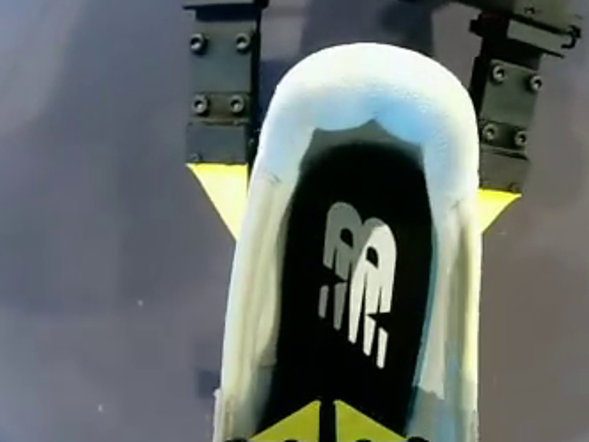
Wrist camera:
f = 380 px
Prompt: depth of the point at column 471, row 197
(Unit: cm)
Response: 7.9 cm

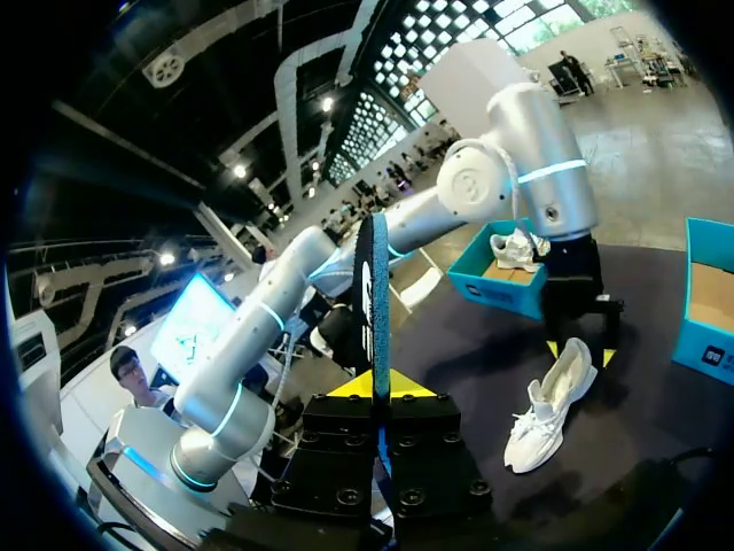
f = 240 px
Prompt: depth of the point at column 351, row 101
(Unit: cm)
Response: 637.6 cm

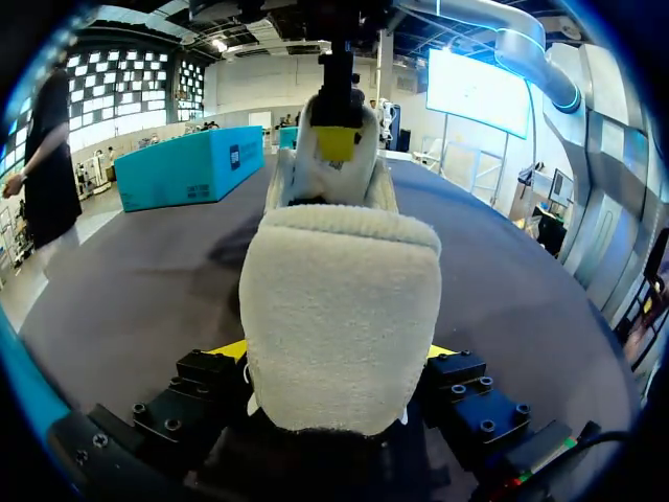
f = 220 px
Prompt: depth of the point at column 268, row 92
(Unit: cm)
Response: 478.1 cm

